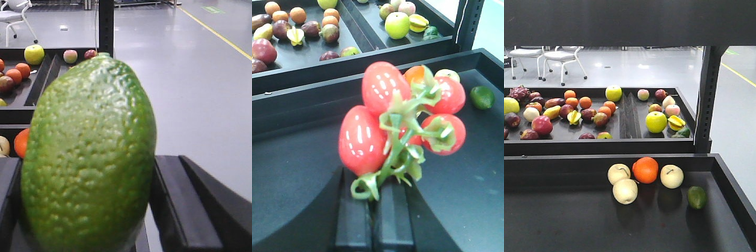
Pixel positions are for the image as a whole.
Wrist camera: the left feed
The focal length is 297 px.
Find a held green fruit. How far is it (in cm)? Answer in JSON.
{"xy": [89, 156], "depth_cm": 9.7}
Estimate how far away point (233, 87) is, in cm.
306.2
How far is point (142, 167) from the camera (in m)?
0.100
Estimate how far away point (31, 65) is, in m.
1.656
